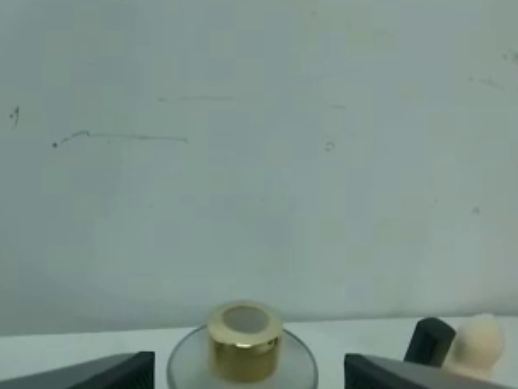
### Set the gripper width for the gold cap seen at (242, 330): how wide is it?
26 millimeters

### What's the distance from my viewpoint to the gold cap seen at (242, 330)?
92 millimeters

